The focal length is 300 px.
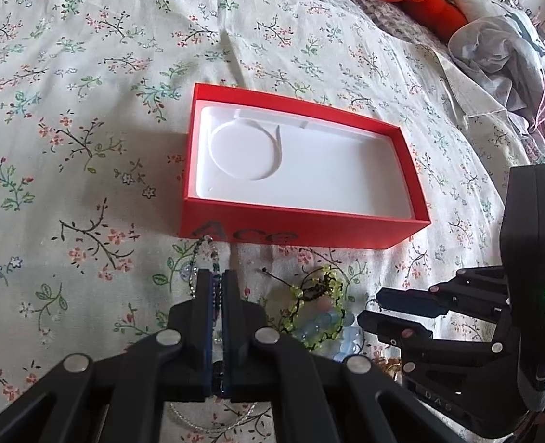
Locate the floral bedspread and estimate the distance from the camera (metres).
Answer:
(12,119), 0.166 metres

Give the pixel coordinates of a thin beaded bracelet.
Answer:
(205, 250)

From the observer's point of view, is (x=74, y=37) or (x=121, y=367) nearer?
(x=121, y=367)

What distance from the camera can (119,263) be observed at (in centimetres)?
16.8

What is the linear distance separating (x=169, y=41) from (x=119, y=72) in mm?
94

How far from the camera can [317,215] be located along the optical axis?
172 millimetres

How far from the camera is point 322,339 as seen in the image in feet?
0.63

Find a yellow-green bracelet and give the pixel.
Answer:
(317, 282)

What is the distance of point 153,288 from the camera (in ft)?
0.56

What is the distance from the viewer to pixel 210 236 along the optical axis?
0.19 meters

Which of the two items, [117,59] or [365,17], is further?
[365,17]

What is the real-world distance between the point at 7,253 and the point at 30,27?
320mm

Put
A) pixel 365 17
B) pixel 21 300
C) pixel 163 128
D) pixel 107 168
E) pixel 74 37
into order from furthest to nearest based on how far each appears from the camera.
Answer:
pixel 365 17 → pixel 74 37 → pixel 163 128 → pixel 107 168 → pixel 21 300

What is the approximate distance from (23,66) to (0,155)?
129 millimetres

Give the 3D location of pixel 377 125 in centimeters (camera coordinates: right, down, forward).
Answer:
(9.2, -7.9, 23.4)

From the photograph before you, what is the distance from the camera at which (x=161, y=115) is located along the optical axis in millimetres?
222

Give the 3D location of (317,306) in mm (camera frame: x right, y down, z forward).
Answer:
(33, 59, 201)

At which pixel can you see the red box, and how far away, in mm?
(325, 116), 222 mm

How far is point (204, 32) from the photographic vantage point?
11.94 inches

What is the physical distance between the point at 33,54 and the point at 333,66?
39.0 cm

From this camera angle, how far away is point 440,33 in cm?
63.5
